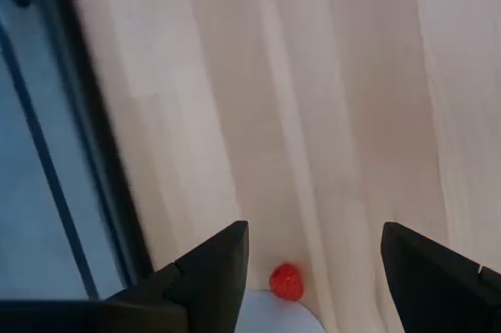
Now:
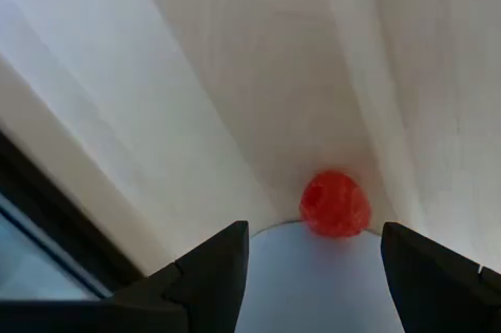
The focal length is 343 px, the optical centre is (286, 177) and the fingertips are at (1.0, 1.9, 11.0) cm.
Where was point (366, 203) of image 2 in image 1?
[302, 287]
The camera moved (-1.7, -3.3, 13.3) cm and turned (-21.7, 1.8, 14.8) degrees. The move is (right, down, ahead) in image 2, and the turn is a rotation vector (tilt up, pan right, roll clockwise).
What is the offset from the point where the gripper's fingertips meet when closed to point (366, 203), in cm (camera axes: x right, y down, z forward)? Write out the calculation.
In image 1: (302, 287)
Lens distortion: small
With the camera's turn undone = (302, 287) rotated by (21.7, -1.8, -14.8) degrees = (301, 149)
Parallax in x = 301 - 366 = -65 px
Pixels from centre = 301 - 286 = 15 px
Depth = (focal length × move right - pixels from centre × move ahead) / parallax = (343 × (-1.7) - 15 × 13.3) / (-65) = (-583.1 - 199.5) / (-65) = -782.6 / (-65) = 12.0 cm
Right of the camera = (x - centre x) × depth / focal length = (366 - 286) × 12.0 / 343 = 2.8 cm
Down from the camera = (y - centre y) × depth / focal length = (203 - 177) × 12.0 / 343 = 0.9 cm
Offset = (right, down, depth) - fingertips = (2.8, 0.9, 12.0) - (1.0, 1.9, 11.0) = (1.8, -1.0, 1.0) cm
Would closing now pinch that exact spot? maybe
